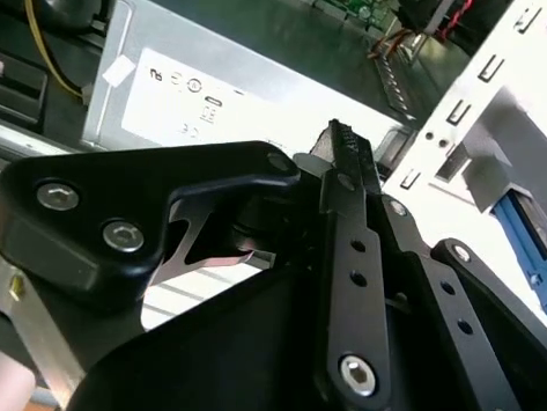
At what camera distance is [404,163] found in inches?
8.00

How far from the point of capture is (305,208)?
0.12 metres

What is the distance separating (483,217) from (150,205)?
39.9cm

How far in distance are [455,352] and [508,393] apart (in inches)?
0.40

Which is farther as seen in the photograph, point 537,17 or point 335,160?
point 537,17

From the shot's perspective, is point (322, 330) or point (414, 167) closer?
point (322, 330)

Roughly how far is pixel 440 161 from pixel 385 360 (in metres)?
0.15

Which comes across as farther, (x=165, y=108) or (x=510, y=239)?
(x=510, y=239)

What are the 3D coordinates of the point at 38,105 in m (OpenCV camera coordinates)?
(-0.109, -0.047, 0.219)

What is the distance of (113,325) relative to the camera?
77 millimetres

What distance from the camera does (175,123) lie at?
0.708 feet

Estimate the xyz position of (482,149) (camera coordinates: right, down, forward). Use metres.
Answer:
(0.177, -0.047, 0.372)

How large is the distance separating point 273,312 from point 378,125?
0.14m

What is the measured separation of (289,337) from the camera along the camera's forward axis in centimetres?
7.8

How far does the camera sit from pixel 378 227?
118 millimetres

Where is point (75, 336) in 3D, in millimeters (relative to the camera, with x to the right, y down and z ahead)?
(-30, 20, 73)

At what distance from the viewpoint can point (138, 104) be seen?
21.2cm

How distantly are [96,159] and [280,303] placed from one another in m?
0.04

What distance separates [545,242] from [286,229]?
26.5cm

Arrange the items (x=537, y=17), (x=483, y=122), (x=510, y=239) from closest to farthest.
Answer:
(x=537, y=17) < (x=510, y=239) < (x=483, y=122)

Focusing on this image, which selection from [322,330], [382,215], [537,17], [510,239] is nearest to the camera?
[322,330]

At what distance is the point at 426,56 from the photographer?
0.27m

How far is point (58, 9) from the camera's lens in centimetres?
33.5
